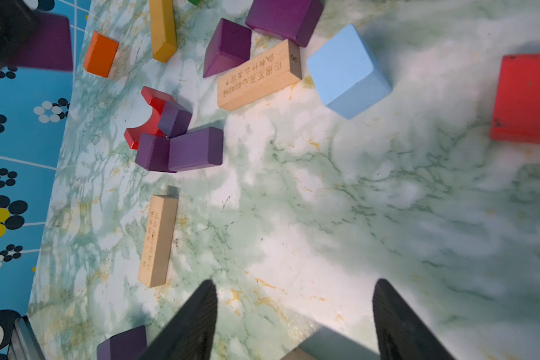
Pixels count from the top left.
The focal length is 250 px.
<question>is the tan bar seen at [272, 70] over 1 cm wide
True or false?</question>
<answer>true</answer>
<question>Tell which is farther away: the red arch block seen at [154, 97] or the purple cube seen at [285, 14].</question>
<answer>the red arch block</answer>
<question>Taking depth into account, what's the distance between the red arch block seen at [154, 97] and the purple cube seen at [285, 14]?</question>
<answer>15.2 cm</answer>
